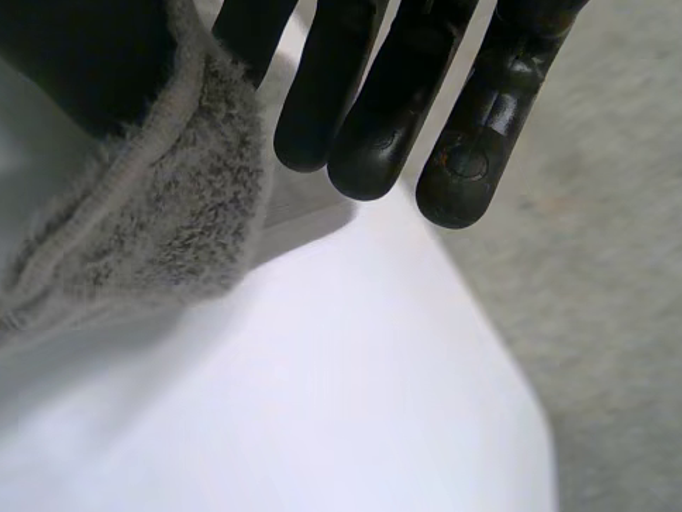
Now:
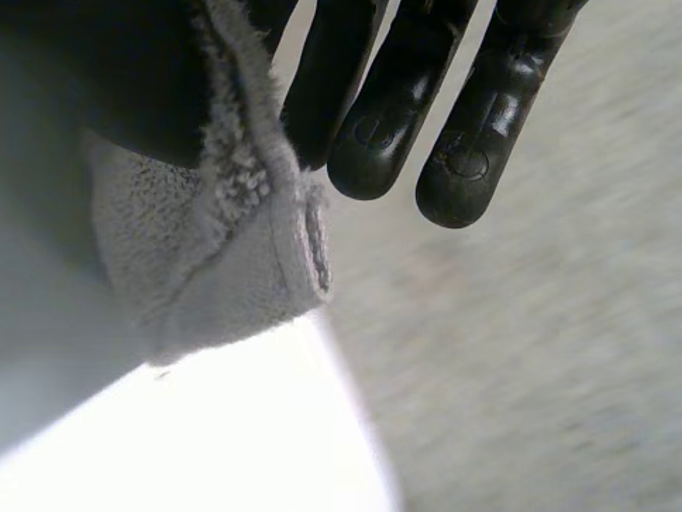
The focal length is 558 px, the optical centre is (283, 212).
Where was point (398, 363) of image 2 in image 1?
[530, 286]
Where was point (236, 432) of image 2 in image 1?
[401, 369]
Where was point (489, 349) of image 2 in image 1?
[626, 261]
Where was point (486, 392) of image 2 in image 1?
[627, 305]
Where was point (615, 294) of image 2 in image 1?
out of view
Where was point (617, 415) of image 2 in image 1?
out of view
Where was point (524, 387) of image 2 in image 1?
[669, 295]
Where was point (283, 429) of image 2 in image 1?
[437, 361]
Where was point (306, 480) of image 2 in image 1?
[464, 405]
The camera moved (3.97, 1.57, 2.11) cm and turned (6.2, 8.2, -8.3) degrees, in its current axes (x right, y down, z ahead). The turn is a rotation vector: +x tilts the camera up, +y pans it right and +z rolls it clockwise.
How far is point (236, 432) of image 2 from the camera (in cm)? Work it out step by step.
Match in image 1: (401, 369)
Lens distortion: small
Corrected for the turn = (401, 369) rotated by (-6.2, -8.2, 8.3) degrees = (294, 443)
Parallax in x = 294 - 236 = 58 px
Pixels from centre = 294 - 283 = 11 px
Depth = (focal length * move right - pixels from centre * move ahead) / parallax = (558 * 3.97 - 11 * 2.11) / 58 = (2215.26 - 23.21) / 58 = 2192.05 / 58 = 37.8 cm
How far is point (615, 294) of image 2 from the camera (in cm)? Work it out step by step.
Match in image 1: out of view, so can't triangulate
Depth ~ 55.9 cm
